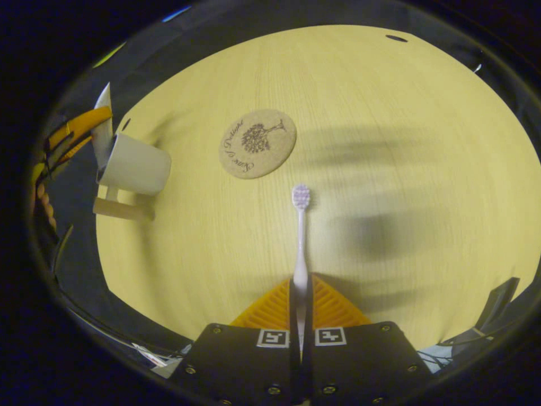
d_depth(the coaster at pixel x=257, y=142, the toothbrush at pixel x=301, y=236)	5 centimetres
pixel x=267, y=115 camera range	22 centimetres
estimated depth of pixel x=136, y=197	33 centimetres
distance the coaster at pixel x=257, y=142 to the toothbrush at pixel x=301, y=236	13 centimetres
farther of pixel x=271, y=325 and pixel x=354, y=338	Pixel x=271, y=325
pixel x=279, y=335 depth (from camera)	7 centimetres
measured depth of pixel x=164, y=292	25 centimetres
